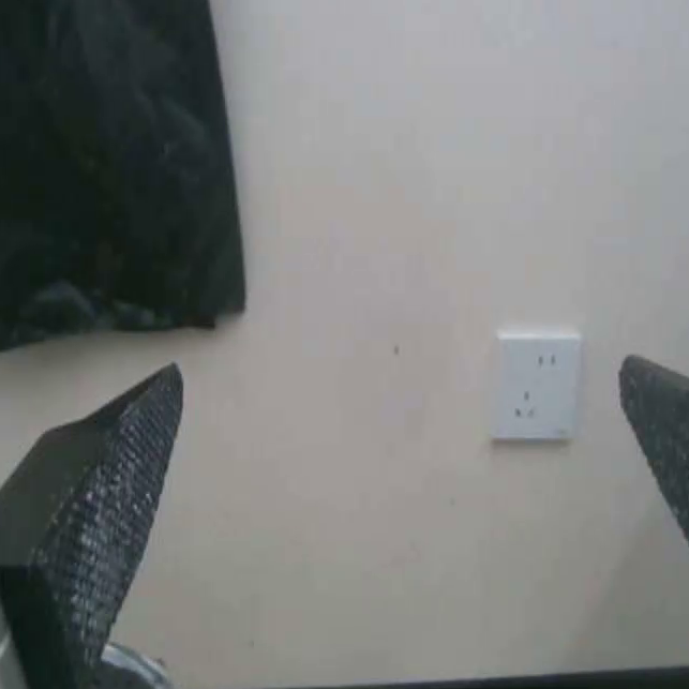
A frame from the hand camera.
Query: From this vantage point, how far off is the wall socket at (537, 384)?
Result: 58.1 centimeters.
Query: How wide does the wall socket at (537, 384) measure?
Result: 10.2 centimeters.
